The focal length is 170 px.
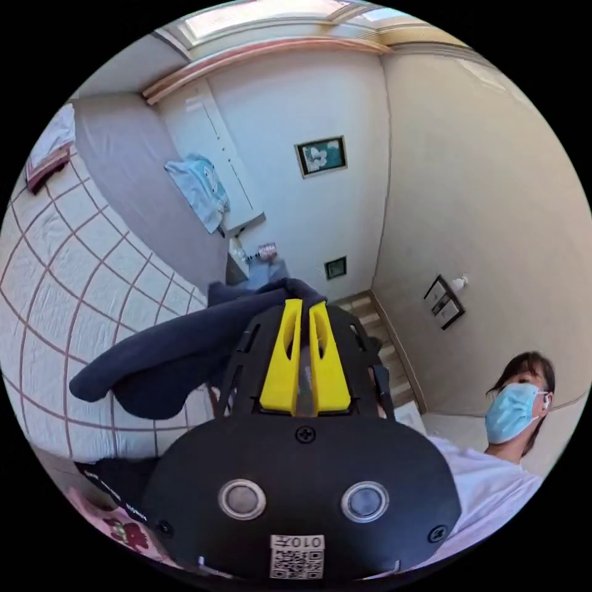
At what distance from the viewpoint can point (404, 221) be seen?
2.142 metres

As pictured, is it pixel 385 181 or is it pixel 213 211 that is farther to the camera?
pixel 385 181

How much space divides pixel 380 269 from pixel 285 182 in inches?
107.04

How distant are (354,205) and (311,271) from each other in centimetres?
147.5

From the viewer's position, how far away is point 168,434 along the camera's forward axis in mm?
471

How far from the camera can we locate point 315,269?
337.4 centimetres

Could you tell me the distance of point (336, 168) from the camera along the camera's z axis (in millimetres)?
1859

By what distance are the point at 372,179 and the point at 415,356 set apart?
11.148 feet

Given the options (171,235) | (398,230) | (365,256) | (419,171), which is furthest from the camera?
(365,256)

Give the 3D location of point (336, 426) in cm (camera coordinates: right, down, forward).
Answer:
(1.3, 4.2, 4.8)

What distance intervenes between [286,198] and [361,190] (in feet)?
3.762

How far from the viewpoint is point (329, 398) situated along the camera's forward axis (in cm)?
6.3

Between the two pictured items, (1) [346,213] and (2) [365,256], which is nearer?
(1) [346,213]

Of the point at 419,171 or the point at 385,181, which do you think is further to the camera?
the point at 385,181

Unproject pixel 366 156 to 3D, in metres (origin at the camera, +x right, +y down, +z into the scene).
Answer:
(0.935, -1.960, 1.731)

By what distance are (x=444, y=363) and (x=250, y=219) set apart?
145.93 inches

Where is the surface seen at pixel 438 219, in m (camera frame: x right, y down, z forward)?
(1.675, -0.969, 1.510)

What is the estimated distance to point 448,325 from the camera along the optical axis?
1883 mm

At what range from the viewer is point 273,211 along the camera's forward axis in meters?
2.193

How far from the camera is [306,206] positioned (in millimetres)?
2255

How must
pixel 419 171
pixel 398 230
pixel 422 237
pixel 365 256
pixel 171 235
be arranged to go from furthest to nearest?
1. pixel 365 256
2. pixel 398 230
3. pixel 422 237
4. pixel 419 171
5. pixel 171 235

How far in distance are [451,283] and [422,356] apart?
177.9cm

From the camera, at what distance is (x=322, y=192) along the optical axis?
211.9 cm
